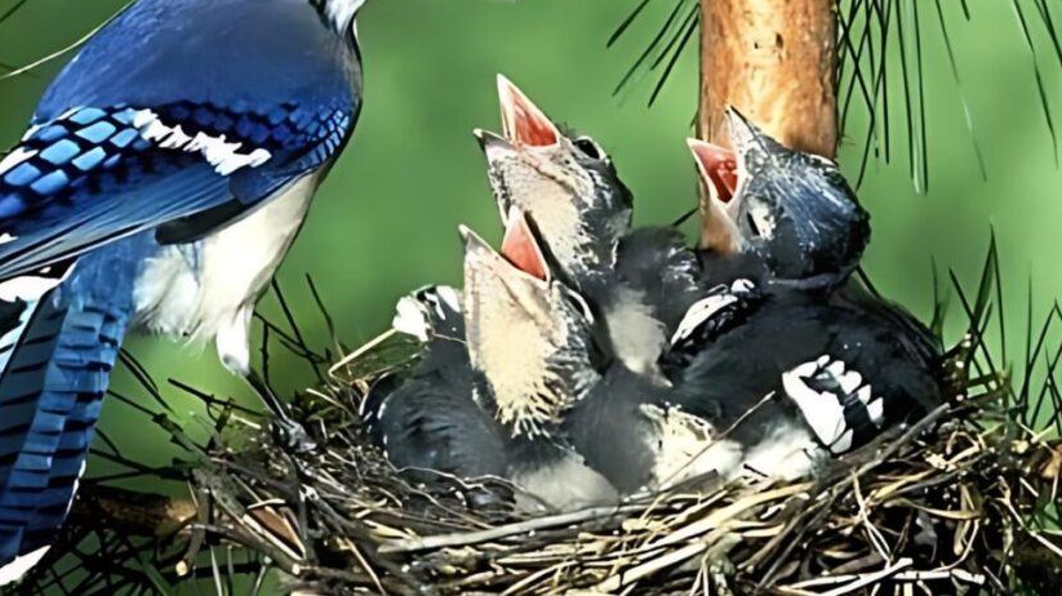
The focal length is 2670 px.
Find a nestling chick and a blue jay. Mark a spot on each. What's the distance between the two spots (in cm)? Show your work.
Nestling chick: pixel (795, 315), depth ~ 67.0 cm
Blue jay: pixel (591, 230), depth ~ 70.3 cm
Gap across the image ~ 5.3 cm
Depth gap = 70.3 - 67.0 = 3.3 cm
Distance = sqrt(gap across the image**2 + depth gap**2) = sqrt(5.3**2 + 3.3**2) = 6.2 cm
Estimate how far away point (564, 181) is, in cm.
70.1
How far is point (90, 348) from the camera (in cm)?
64.3
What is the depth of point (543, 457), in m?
0.665
